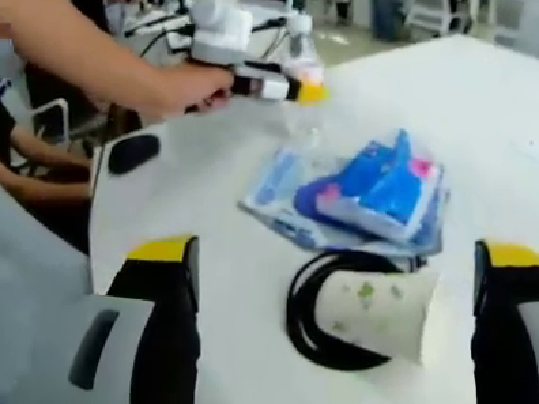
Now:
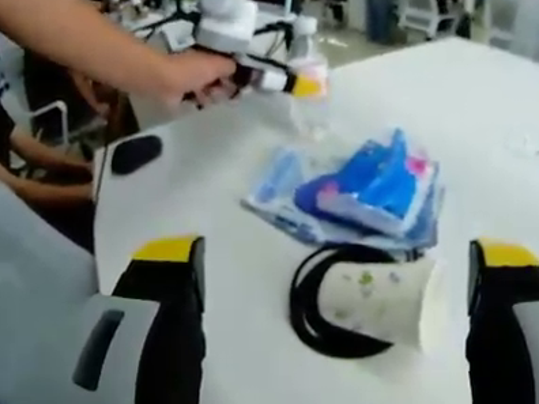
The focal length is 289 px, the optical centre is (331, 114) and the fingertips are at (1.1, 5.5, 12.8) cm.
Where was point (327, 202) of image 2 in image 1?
[327, 205]
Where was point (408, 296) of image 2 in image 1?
[410, 312]
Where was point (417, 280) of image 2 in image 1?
[419, 296]
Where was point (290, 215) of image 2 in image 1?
[289, 219]
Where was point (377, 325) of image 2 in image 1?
[378, 340]
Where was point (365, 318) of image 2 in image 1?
[365, 332]
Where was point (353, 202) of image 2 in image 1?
[354, 206]
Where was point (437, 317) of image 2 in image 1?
[439, 332]
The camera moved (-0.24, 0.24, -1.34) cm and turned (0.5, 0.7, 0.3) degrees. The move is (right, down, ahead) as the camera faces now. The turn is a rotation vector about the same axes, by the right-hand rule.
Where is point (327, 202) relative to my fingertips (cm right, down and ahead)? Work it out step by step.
In image 1: (327, 205)
Lens distortion: small
Corrected for the turn = (327, 205) rotated by (-0.5, -0.7, -0.3) degrees = (324, 208)
Disparity in y = 208 − 202 = 6 px, too small to triangulate
Estimated depth ≈ 28.3 cm
Right of the camera ≈ -0.4 cm
Down from the camera ≈ 8.9 cm
From the fingertips = (right, down, depth) − fingertips = (-0.4, 8.9, 28.3) − (1.1, 5.5, 12.8) = (-1.5, 3.4, 15.5) cm
Would closing now pinch that exact spot? no
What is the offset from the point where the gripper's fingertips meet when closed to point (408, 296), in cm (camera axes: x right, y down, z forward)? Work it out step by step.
In image 1: (410, 312)
Lens distortion: too large to triangulate
Estimated depth ≈ 14.3 cm
Right of the camera ≈ 4.6 cm
Down from the camera ≈ 10.9 cm
From the fingertips = (right, down, depth) − fingertips = (4.6, 10.9, 14.3) − (1.1, 5.5, 12.8) = (3.5, 5.4, 1.5) cm
Would closing now pinch that exact spot? no
